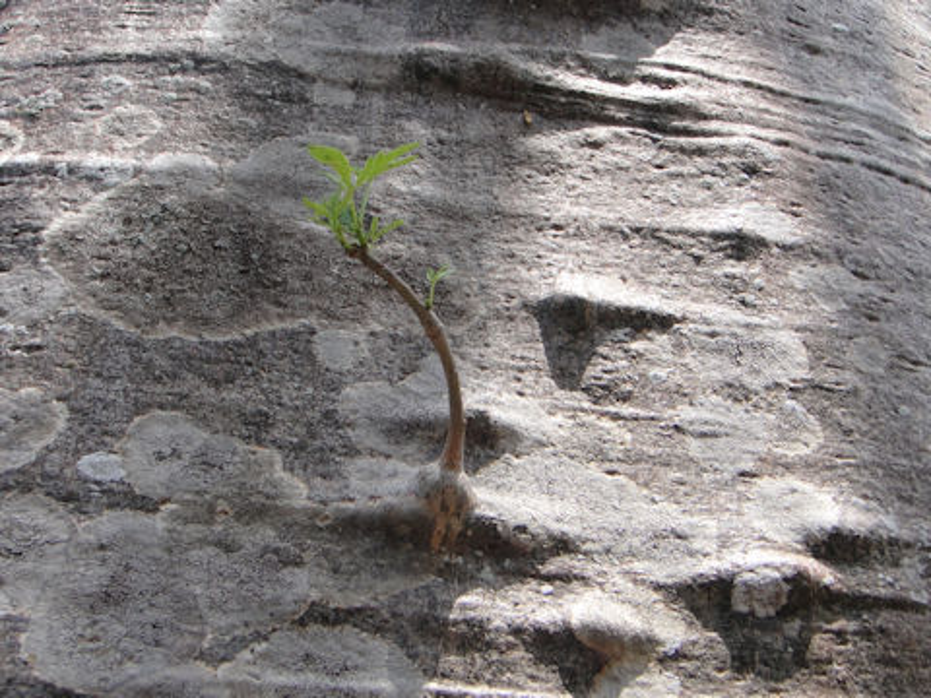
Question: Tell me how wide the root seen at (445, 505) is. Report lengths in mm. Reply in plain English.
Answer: Around 15 millimetres across.

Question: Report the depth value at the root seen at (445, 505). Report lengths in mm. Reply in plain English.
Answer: Roughly 460 millimetres.

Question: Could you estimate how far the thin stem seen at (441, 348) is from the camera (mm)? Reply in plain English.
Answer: The depth is 437 millimetres.

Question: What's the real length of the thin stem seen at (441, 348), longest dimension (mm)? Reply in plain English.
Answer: I'd put the thin stem seen at (441, 348) at 76 millimetres.

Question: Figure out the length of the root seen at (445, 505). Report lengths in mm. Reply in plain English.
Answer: Somewhere around 25 millimetres.

